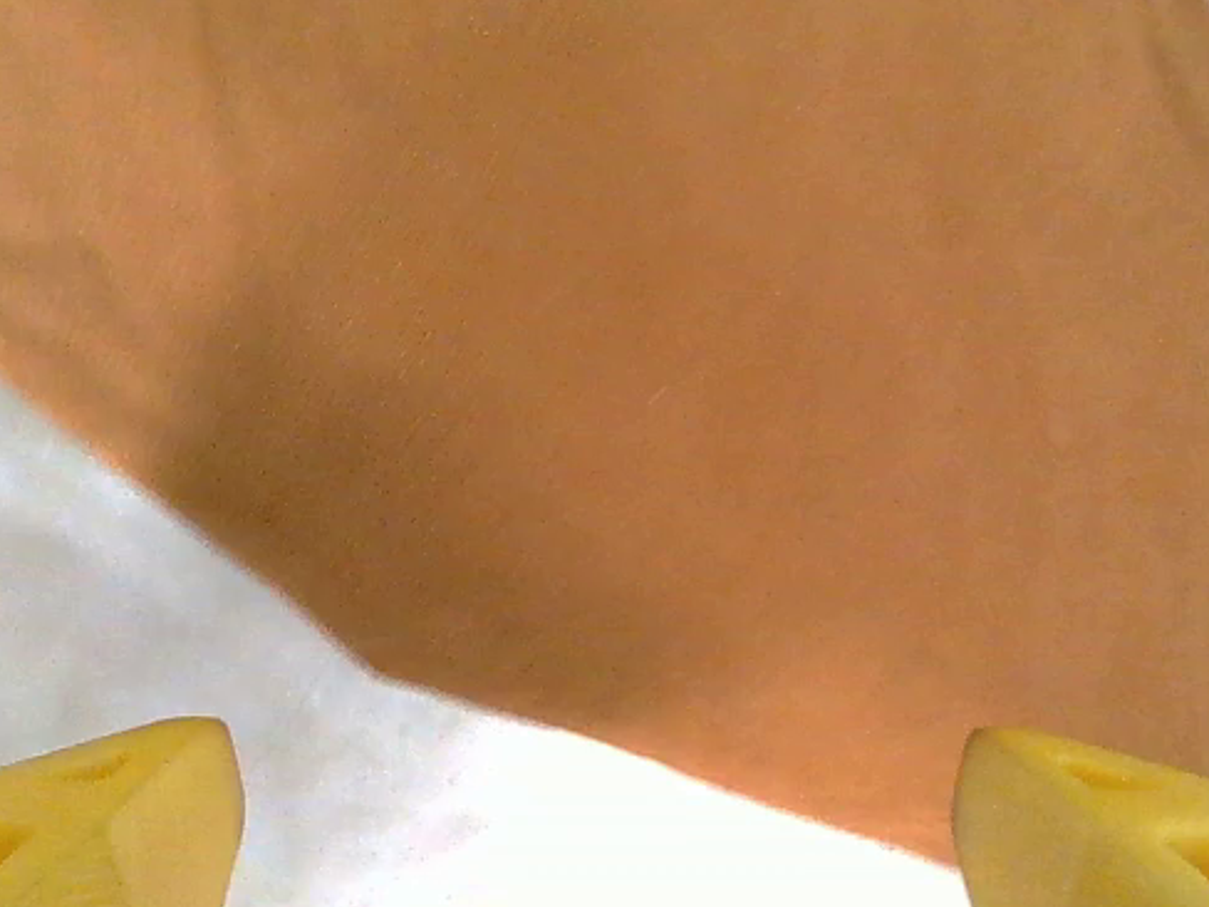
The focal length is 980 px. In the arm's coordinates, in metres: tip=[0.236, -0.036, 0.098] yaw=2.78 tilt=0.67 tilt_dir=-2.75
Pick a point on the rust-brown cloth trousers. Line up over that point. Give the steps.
Rust-brown cloth trousers: at (685, 261)
Going straight down, the gripper lands at: (353, 610)
Gap right in the picture: about 0.068 m
Gap up in the picture: about 0.064 m
Picture right, in the arm's axes = (cos(yaw), sin(yaw)) = (cos(2.78), sin(2.78)) = (-0.935, 0.354)
Picture up, in the arm's axes = (-sin(yaw), cos(yaw)) = (-0.354, -0.935)
Move = gap right * picture right + gap up * picture up = 0.068 * (-0.935, 0.354) + 0.064 * (-0.354, -0.935) = (-0.086, -0.036) m
New position = tip + move = (0.236, -0.036) + (-0.086, -0.036) = (0.150, -0.072) m
Distance to move = sqrt((-0.086)^2 + (-0.036)^2) = 0.093 m
Lined up already (within 0.02 m)? 0.093 >= 0.02, so no
